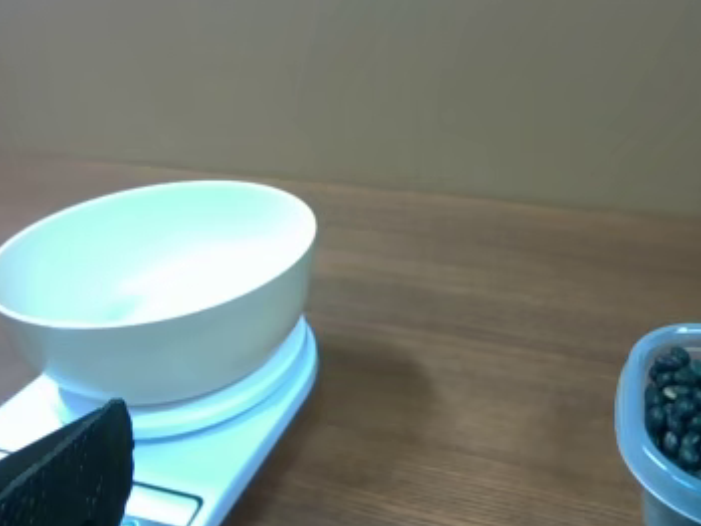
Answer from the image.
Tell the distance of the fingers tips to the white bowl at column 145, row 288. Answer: About 36.1 cm.
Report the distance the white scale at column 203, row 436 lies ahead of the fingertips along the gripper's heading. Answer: 17.3 cm along the approach axis.
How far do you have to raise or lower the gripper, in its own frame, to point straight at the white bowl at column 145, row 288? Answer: For the arm to point straight at the white bowl at column 145, row 288, its up/down shift in the gripper's own frame is 14.3 cm down.
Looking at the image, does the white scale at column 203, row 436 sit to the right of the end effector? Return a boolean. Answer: false
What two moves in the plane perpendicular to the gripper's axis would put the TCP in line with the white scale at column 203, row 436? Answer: The gripper should go 12.4 cm left and 16.8 cm down.
